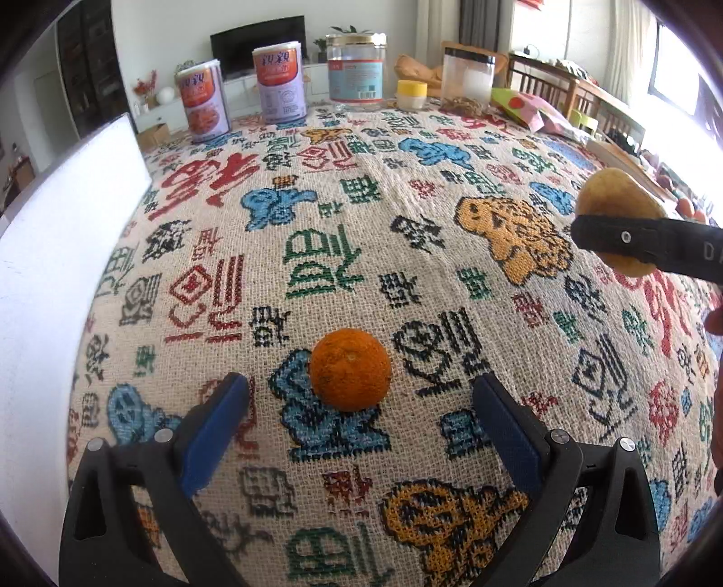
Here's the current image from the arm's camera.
### If the gripper picked up the patterned woven cloth at pixel (x=361, y=216), would it bring it closer to the camera or farther from the camera to place it at the orange at pixel (x=350, y=370)?
Closer.

### I need the image direction: is the orange at pixel (x=350, y=370) up or down from the patterned woven cloth at pixel (x=361, y=216) in this shot?
Down.

### Is the width of the orange at pixel (x=350, y=370) shorter than 0.6 inches? True or false?
False.

